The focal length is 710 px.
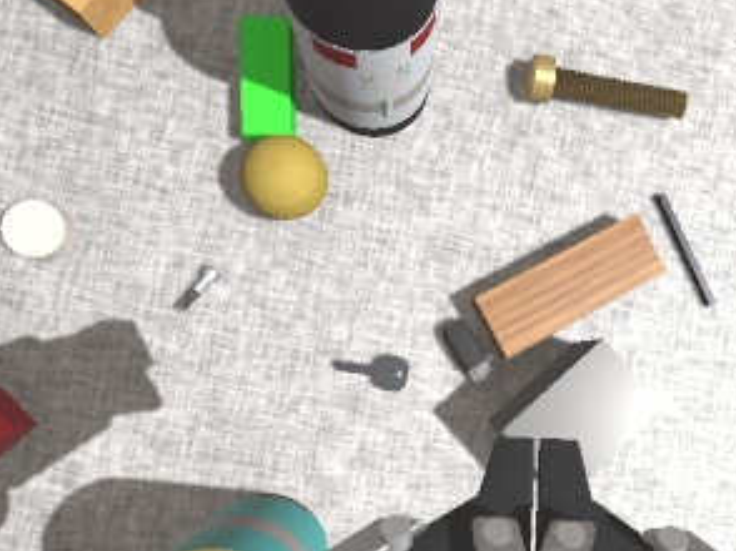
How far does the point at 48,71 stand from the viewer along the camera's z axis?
0.423 m

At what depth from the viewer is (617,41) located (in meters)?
0.411

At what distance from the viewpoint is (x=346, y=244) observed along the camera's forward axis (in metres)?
0.405

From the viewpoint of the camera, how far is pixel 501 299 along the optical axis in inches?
14.63

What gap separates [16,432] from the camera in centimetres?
38.3

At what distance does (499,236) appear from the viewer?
40.1cm

